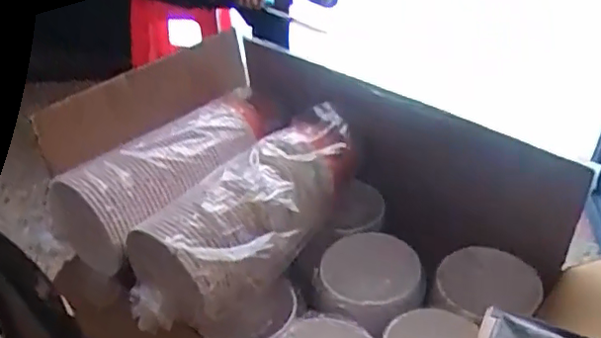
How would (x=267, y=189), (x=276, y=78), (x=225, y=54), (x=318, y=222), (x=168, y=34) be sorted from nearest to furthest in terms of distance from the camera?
1. (x=267, y=189)
2. (x=318, y=222)
3. (x=276, y=78)
4. (x=225, y=54)
5. (x=168, y=34)

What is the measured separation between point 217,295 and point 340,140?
30.6 centimetres

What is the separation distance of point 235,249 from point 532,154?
49.1 cm

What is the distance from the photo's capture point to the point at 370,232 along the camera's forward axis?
1.023 metres

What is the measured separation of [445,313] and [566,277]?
0.193 meters

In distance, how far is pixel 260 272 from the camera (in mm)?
832

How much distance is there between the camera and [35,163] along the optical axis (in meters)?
0.910

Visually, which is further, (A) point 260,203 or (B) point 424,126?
(B) point 424,126

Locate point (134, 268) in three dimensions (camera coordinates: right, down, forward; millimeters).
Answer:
(-247, 148, 882)

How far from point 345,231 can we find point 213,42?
2.402ft

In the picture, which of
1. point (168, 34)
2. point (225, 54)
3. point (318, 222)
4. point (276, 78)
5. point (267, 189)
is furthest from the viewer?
point (168, 34)

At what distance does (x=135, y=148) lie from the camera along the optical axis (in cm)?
90.4

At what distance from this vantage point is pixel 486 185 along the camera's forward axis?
1.039 m

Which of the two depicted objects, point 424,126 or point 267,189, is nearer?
point 267,189

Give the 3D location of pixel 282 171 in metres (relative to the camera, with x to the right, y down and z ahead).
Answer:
(-0.028, 0.004, 0.893)

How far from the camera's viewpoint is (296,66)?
103.4 centimetres

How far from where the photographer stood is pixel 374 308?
905 millimetres

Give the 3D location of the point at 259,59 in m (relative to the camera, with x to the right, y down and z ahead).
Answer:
(-0.074, -0.198, 1.072)

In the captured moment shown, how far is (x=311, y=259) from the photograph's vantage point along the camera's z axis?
951 millimetres

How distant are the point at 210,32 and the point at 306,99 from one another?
0.597 meters

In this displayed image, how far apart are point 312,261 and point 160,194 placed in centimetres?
26.3

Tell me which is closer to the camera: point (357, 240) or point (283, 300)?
point (283, 300)

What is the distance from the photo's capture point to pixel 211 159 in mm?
940
